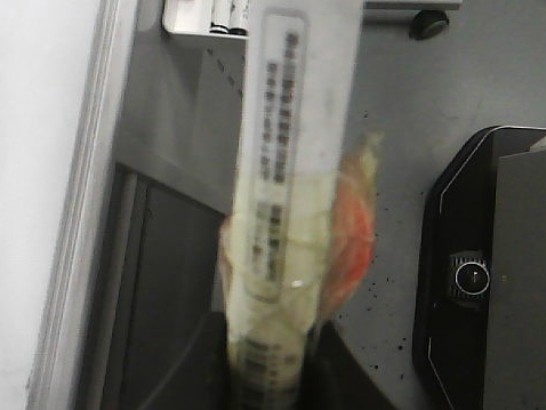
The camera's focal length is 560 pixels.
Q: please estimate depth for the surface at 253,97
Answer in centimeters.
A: 7.5 centimetres
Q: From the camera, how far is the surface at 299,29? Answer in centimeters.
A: 6.9 centimetres
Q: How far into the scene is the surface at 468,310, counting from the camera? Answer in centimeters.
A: 88.6 centimetres
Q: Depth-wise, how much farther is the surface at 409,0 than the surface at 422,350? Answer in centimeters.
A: 18.2 centimetres
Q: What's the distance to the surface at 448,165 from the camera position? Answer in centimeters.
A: 110.1 centimetres
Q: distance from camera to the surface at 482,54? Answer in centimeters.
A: 114.1 centimetres
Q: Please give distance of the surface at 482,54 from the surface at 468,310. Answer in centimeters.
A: 54.4 centimetres
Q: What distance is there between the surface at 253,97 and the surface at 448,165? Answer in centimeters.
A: 108.4 centimetres
